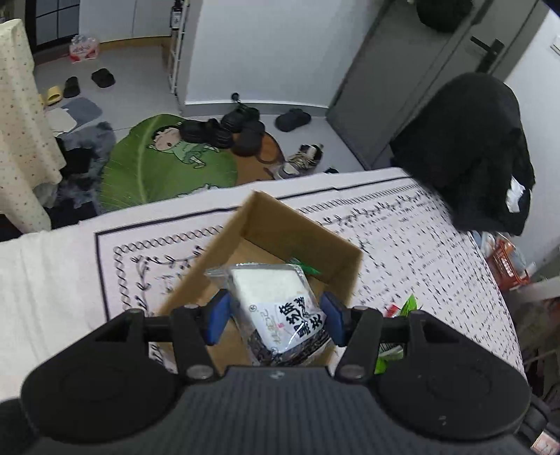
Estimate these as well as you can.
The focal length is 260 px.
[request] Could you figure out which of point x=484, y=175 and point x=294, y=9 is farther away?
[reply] point x=294, y=9
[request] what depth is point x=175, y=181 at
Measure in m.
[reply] 0.946
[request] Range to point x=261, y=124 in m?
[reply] 1.245
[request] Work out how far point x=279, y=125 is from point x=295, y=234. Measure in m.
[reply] 1.169
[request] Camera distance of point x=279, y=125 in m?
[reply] 1.337
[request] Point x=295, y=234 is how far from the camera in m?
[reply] 0.328
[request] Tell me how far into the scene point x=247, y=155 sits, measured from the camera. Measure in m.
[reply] 1.143
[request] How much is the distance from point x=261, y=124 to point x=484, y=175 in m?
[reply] 1.054
